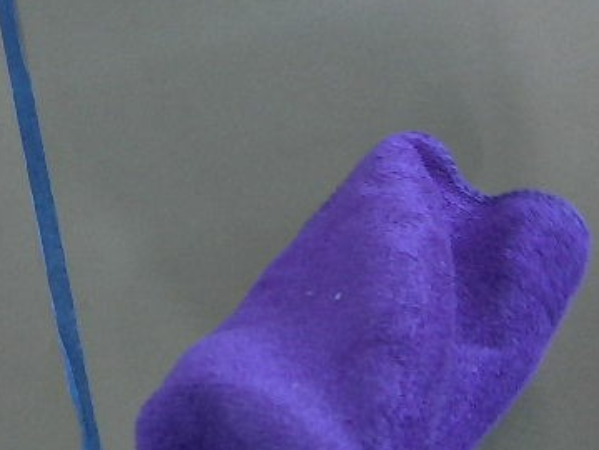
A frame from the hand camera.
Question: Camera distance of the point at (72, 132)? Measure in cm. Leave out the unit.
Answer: 35

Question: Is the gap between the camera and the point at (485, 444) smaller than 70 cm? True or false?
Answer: true

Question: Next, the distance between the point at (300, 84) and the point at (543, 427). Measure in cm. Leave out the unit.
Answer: 19

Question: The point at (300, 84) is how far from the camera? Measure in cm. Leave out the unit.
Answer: 34

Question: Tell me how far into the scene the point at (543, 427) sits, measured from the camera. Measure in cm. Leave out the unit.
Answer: 35

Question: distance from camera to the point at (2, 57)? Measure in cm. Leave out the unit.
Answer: 35

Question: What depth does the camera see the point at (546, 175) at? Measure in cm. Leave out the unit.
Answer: 34

